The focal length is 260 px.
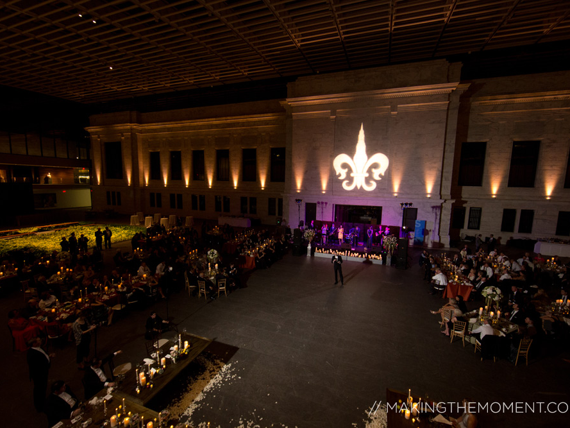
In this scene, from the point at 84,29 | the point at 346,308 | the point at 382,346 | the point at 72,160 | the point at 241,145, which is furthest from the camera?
the point at 72,160

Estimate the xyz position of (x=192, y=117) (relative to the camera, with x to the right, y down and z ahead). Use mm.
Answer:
(-9697, -10118, 27565)

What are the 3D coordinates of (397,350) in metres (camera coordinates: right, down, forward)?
(3.07, 3.69, 7.06)

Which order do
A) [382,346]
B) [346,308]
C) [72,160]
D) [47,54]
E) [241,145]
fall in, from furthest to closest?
[72,160] > [241,145] > [47,54] > [346,308] > [382,346]

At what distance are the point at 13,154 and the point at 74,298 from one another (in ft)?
102

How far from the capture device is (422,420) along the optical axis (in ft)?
14.0

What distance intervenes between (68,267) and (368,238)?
1688 cm

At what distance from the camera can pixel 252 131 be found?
25.3 m

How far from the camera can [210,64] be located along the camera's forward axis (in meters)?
18.9

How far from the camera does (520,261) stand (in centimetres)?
1232

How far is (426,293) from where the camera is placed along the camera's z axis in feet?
35.4

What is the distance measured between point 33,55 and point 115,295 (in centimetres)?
1941

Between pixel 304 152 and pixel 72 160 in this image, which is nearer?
pixel 304 152

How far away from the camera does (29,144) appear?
3010cm

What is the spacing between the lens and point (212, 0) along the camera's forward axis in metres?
11.6

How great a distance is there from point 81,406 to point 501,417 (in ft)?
25.2

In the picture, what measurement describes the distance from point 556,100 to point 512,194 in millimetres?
6470

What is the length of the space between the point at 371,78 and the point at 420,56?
3.22m

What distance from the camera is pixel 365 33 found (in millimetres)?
14425

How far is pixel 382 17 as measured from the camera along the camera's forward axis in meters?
12.4

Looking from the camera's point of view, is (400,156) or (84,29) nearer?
(84,29)

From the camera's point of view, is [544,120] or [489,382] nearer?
[489,382]

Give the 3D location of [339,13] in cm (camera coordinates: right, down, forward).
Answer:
(259, -952, 1235)
